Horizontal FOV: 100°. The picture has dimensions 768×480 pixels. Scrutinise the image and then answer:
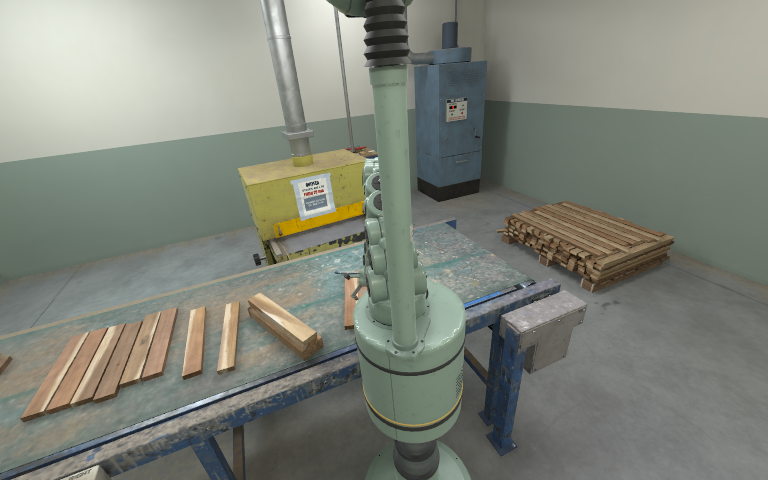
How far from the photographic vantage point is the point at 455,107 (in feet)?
13.29

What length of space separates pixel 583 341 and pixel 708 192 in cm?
182.3

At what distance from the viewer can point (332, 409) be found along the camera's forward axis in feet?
6.12

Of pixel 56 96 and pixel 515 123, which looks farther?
pixel 515 123

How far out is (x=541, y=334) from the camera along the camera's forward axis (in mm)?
1306

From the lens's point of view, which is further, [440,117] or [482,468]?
[440,117]

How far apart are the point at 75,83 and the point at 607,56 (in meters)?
5.16

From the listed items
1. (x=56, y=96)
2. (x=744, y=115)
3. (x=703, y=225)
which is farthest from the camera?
(x=56, y=96)

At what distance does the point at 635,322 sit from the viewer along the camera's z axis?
7.474 ft

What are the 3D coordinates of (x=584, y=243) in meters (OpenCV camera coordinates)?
(1.667, 0.029, 2.689)

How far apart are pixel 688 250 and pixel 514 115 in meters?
2.51

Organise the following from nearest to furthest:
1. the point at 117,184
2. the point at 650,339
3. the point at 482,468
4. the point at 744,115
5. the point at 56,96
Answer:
the point at 482,468 → the point at 650,339 → the point at 744,115 → the point at 56,96 → the point at 117,184

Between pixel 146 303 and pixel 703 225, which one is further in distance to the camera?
pixel 703 225

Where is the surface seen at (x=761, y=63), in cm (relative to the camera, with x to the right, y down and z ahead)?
(263.4, -123.2, 225.7)

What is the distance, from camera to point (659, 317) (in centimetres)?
230.3

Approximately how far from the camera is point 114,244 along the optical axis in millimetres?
3783

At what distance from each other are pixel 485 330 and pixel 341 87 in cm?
335.4

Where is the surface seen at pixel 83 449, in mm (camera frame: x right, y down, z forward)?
(-875, 610, 942)

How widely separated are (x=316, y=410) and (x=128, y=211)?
3.40 m

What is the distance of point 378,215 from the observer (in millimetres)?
779

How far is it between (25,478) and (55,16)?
3.86 m

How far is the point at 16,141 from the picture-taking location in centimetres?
311.6

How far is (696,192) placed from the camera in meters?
2.77
